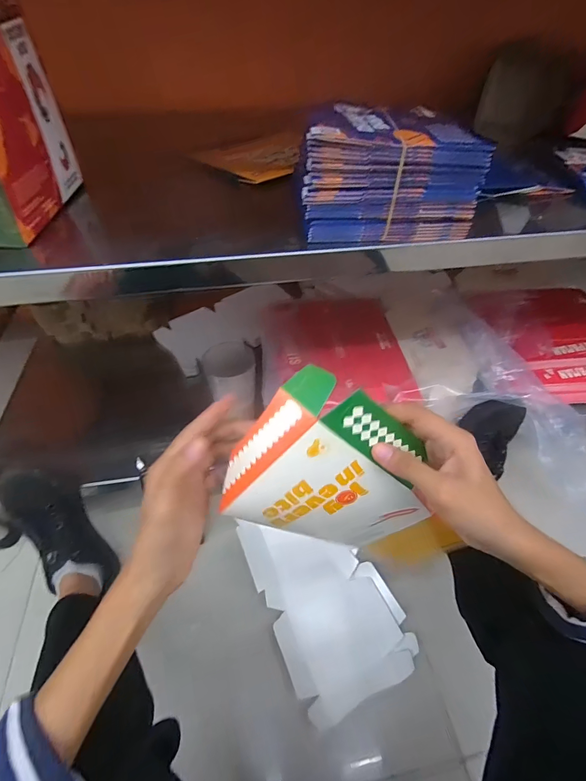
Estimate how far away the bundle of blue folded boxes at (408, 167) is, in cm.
37.8
